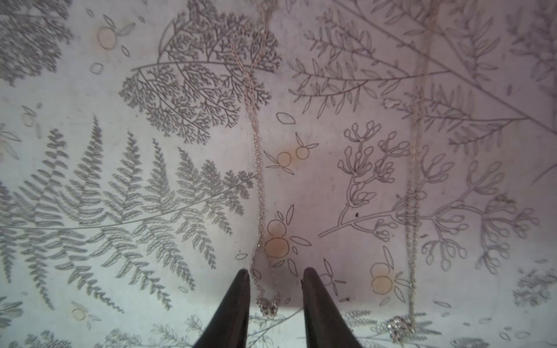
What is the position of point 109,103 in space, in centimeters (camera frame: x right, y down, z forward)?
(-8.0, -3.0, 9.3)

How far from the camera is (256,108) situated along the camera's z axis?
9.3cm

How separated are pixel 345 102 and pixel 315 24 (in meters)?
0.035

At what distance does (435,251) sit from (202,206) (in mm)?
124

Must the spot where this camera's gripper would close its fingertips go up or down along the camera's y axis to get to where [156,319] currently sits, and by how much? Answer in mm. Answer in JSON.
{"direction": "down", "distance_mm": 33}

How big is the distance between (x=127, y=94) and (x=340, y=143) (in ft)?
0.344

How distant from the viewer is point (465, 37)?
84 mm

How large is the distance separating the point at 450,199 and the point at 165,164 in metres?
0.144

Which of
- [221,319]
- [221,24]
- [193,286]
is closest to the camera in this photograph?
[221,319]

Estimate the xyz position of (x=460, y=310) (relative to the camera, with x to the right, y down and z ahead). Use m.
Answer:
(0.102, 0.072, 0.105)

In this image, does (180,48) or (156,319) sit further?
(156,319)

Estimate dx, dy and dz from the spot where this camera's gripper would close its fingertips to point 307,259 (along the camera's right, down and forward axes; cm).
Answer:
(1.8, -0.4, 1.2)

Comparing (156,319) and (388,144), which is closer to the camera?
(388,144)

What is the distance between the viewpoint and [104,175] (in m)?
0.099

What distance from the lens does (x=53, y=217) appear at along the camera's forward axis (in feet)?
0.335

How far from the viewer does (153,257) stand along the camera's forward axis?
108mm

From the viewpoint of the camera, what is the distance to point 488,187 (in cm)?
9.4

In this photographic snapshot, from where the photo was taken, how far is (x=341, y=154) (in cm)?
9.5

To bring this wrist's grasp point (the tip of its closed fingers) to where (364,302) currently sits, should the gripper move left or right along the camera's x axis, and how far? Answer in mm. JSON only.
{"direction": "right", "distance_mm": 50}

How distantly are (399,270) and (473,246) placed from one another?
0.038 metres

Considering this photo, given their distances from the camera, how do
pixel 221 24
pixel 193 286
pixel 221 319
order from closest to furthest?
pixel 221 319, pixel 221 24, pixel 193 286

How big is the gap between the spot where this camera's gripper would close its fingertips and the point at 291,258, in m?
0.016

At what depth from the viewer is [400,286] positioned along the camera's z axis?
0.106 metres

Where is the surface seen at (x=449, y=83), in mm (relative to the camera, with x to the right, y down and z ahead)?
(79, -36, 87)

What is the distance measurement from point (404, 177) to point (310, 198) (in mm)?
47

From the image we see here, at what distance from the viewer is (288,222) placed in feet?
0.338

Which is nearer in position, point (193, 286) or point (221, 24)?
point (221, 24)
